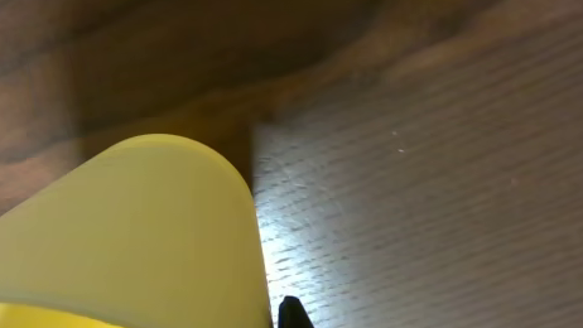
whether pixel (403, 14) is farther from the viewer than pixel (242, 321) yes
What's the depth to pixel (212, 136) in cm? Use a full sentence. In this image, the depth of pixel (212, 136) is roughly 13.3 cm.
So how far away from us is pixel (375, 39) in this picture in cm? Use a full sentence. Relative to the camera, pixel (375, 39) sits at a depth of 12.8 cm.
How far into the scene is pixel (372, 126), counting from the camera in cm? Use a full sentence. Along the camera's viewing axis, pixel (372, 126) is 13.6 cm out.
